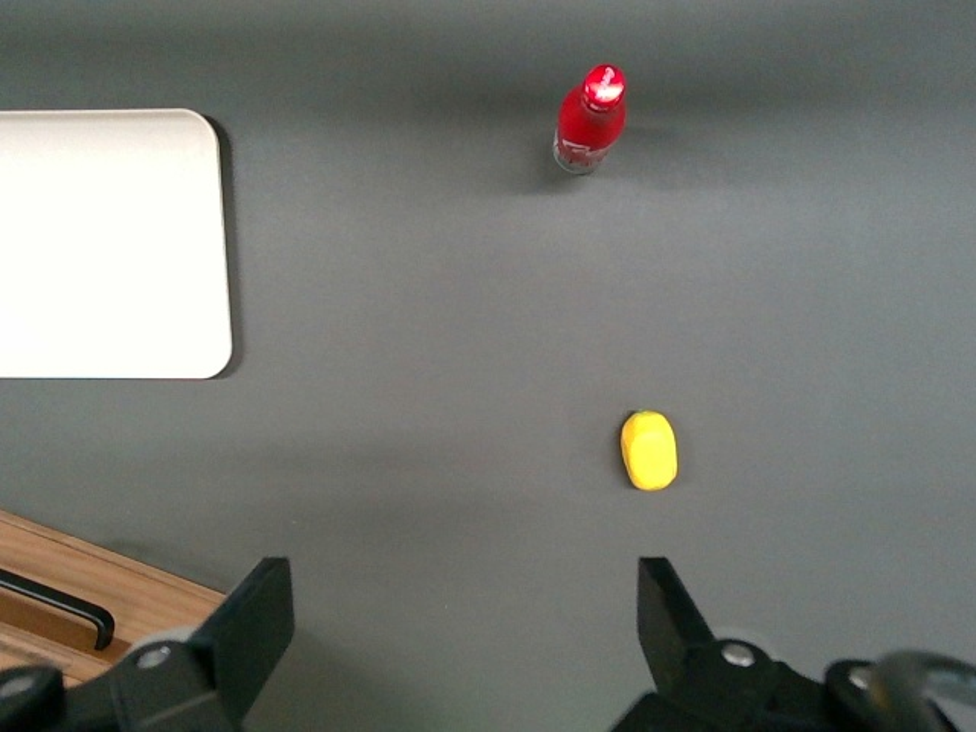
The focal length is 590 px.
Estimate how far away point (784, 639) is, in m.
0.630
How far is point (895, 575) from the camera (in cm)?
61.4
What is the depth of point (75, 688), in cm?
9.9
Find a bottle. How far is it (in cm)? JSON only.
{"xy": [595, 110], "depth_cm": 40.3}
